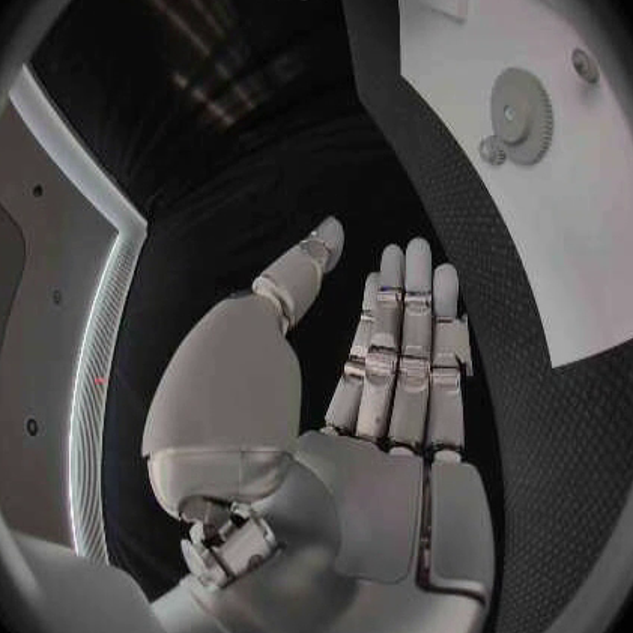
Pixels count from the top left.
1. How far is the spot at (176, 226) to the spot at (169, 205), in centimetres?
43.9 centimetres
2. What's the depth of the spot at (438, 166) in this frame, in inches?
9.2 inches
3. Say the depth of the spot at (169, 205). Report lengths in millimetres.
1450 millimetres
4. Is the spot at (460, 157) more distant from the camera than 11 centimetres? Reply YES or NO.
YES
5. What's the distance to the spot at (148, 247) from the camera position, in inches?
54.4 inches
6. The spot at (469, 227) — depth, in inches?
8.1 inches
